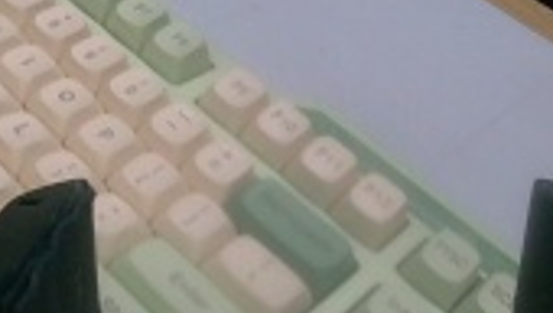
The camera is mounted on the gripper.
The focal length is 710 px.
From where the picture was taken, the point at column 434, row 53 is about 36.8 centimetres away.
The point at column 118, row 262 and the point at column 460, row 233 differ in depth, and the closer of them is the point at column 118, row 262.
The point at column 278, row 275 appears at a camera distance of 18.3 centimetres.
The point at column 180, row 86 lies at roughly 23.5 centimetres from the camera.
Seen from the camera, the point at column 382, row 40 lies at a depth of 36.2 centimetres.
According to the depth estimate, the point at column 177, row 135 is 20.8 centimetres from the camera.
